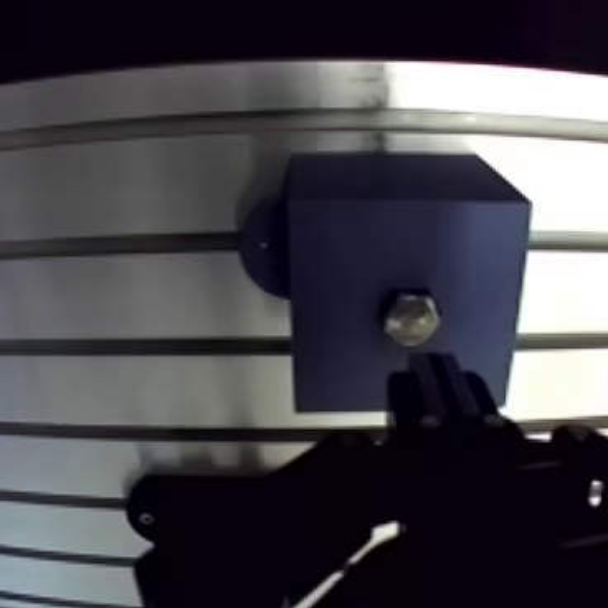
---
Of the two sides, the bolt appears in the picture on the right.
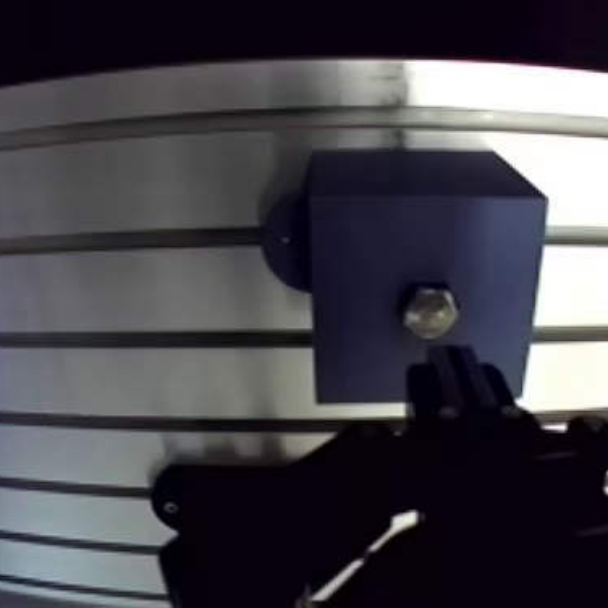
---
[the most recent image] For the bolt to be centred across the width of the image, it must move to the left.
